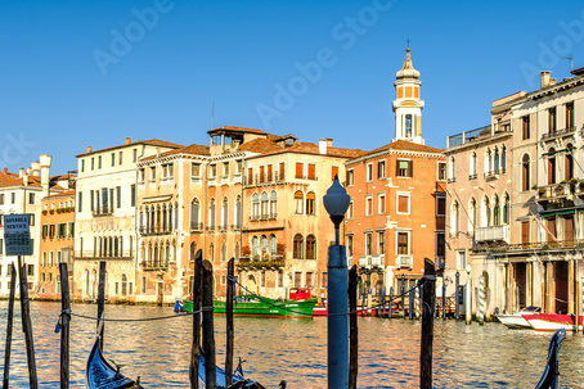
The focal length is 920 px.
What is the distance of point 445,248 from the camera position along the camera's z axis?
43985 mm

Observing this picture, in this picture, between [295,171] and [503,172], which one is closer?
[503,172]

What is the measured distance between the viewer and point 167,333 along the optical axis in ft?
102

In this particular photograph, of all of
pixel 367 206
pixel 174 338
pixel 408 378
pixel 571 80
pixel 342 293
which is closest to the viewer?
pixel 342 293

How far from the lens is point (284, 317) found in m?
42.3

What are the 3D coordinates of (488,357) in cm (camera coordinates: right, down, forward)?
(449, 376, 2116)

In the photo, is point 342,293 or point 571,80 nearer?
point 342,293

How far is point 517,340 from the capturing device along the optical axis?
2725 cm

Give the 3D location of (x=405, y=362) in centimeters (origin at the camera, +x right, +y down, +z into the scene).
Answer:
(246, 366, 1990)

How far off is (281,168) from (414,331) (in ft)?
58.3

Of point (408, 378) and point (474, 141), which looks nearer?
point (408, 378)

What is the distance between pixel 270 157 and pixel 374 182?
263 inches

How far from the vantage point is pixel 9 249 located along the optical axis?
29.2ft

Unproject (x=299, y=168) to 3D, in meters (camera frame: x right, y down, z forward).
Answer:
(0.34, -1.30, 47.67)

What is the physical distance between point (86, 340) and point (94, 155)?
3718 cm

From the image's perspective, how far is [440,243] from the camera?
148 ft

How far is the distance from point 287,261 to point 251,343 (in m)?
22.1

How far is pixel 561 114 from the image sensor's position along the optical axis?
3623 centimetres

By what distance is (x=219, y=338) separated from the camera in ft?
96.2

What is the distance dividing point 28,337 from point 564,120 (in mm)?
30067

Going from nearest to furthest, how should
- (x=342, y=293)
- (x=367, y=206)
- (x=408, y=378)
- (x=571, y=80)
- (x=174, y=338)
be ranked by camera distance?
(x=342, y=293), (x=408, y=378), (x=174, y=338), (x=571, y=80), (x=367, y=206)

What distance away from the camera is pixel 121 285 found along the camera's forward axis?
58992mm

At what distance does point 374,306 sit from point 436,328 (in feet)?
26.9
